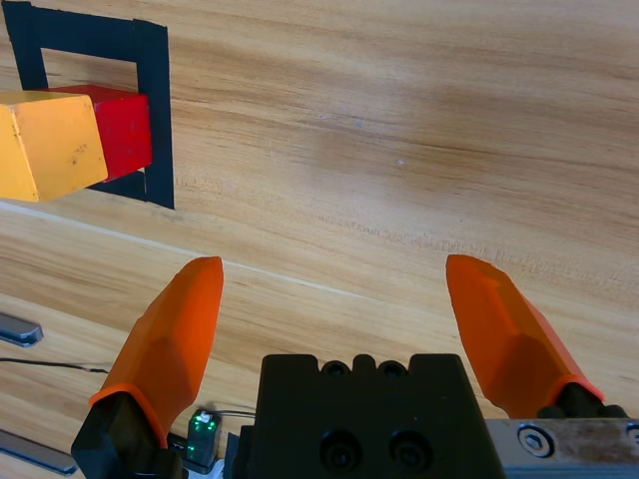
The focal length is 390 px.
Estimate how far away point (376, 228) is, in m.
0.218
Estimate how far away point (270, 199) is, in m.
0.227
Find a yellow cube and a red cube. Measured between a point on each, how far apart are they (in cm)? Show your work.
Yellow cube: at (52, 157), depth: about 16.6 cm
Red cube: at (121, 110), depth: about 19.8 cm
Gap across the image: about 3.4 cm
Depth gap = 19.8 - 16.6 = 3.2 cm
Straight-line distance = sqrt(gap across the image^2 + depth gap^2) = sqrt(3.4^2 + 3.2^2) = 4.7 cm
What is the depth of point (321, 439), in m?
0.066
